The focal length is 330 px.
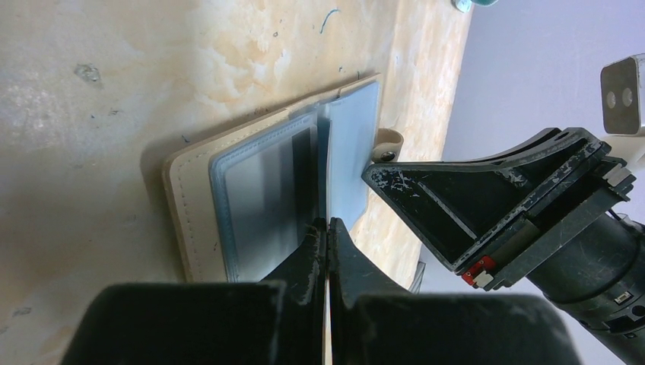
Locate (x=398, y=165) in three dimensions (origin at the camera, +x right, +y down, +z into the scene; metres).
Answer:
(0.045, -0.011, 0.207)

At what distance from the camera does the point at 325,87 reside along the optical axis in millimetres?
164

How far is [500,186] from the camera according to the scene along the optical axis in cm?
18.6

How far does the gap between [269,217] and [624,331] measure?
0.193 m

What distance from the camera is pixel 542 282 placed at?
186 mm

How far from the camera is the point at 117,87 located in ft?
0.258

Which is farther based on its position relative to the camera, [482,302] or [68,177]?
[68,177]

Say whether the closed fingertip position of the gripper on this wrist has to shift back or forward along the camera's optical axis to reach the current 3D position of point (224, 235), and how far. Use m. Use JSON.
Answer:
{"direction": "back", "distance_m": 0.031}

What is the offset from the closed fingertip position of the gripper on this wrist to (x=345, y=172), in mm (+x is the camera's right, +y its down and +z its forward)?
(10, -25, 43)

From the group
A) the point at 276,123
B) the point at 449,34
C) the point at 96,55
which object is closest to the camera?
the point at 96,55

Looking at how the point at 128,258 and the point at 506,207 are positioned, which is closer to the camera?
the point at 128,258

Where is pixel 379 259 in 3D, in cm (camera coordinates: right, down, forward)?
(5.5, 8.2, 35.0)

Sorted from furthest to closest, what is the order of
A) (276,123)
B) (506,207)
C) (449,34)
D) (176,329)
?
(449,34), (506,207), (276,123), (176,329)

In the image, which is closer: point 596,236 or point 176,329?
point 176,329

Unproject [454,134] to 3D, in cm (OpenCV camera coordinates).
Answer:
(21.9, -8.3, 56.7)

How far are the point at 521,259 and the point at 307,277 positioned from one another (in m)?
0.142

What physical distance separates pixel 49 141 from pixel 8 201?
1.4 centimetres

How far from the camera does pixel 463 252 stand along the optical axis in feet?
0.619

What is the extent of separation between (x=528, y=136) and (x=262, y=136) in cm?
54.3

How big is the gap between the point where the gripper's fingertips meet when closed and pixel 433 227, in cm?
8.5

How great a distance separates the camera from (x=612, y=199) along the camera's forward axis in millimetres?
155

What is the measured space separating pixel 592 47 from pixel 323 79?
515mm

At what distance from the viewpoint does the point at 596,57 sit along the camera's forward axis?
1.542 ft

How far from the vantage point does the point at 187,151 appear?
9.6cm

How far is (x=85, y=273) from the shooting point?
0.083m

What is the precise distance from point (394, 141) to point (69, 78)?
0.186 metres

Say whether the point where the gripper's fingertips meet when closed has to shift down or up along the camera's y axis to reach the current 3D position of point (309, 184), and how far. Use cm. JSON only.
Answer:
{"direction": "up", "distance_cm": 1.8}
